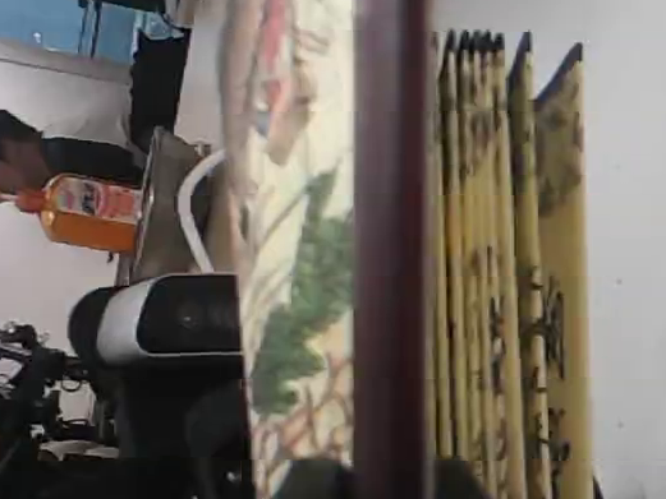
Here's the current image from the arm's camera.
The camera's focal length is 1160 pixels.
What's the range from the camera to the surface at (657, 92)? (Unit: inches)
Looks like 13.9 in.
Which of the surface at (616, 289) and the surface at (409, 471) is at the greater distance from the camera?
The surface at (616, 289), by depth.
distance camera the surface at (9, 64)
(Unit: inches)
The surface at (9, 64) sits about 147.8 in away.
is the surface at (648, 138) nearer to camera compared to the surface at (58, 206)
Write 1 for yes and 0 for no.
1
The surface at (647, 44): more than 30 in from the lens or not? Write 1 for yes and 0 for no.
0
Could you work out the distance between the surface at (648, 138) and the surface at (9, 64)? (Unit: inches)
roughly 142.7 in
